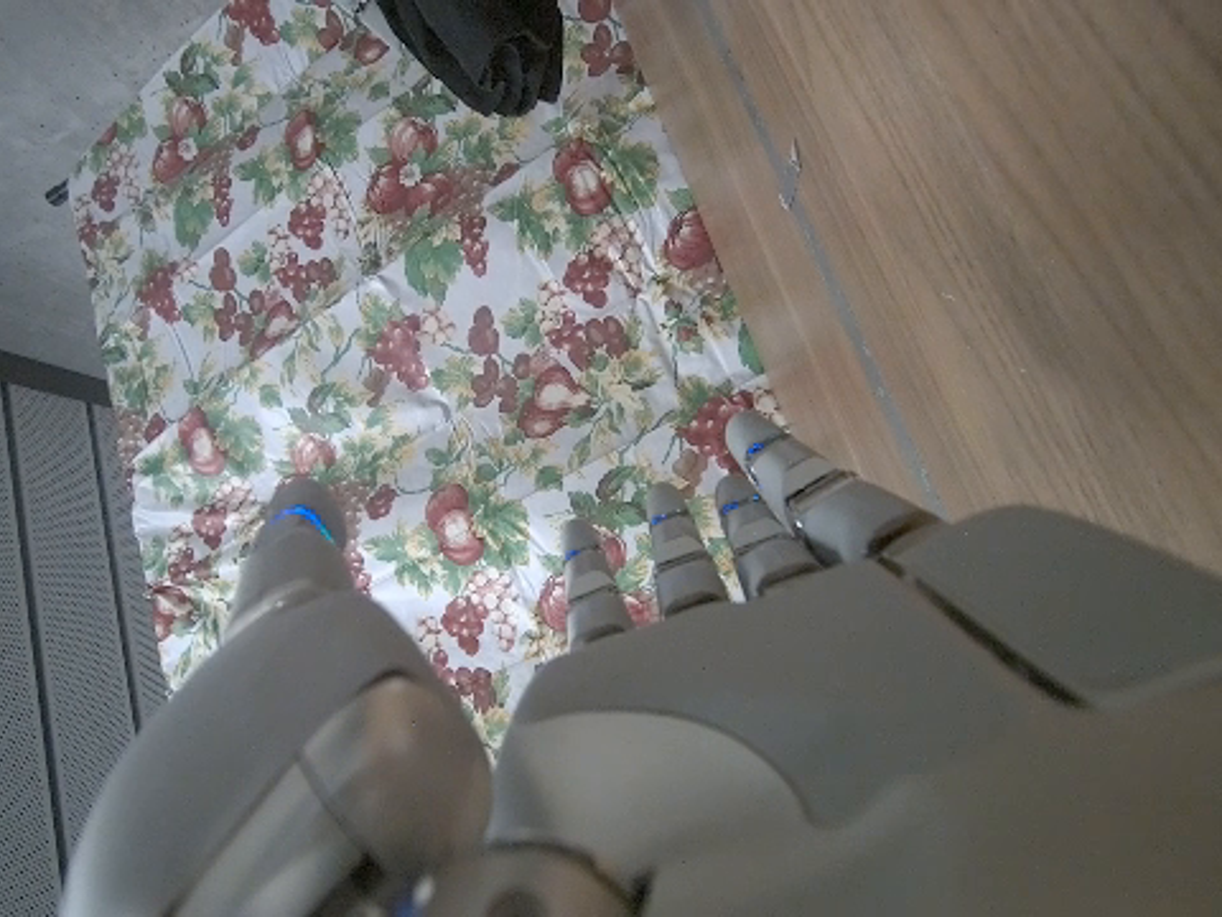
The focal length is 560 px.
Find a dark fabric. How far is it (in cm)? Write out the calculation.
Location: (484, 42)
Opposite edges: (416, 57), (561, 57)
Size in the image = 561 − 416 = 145 px
Actual size ≈ 9.2 cm
Distance from the camera = focal length × actual size ÷ size in the image = 560 × 9.2 ÷ 145 = 35.5 cm
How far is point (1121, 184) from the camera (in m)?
0.136
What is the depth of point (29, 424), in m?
1.366
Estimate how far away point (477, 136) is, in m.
0.753
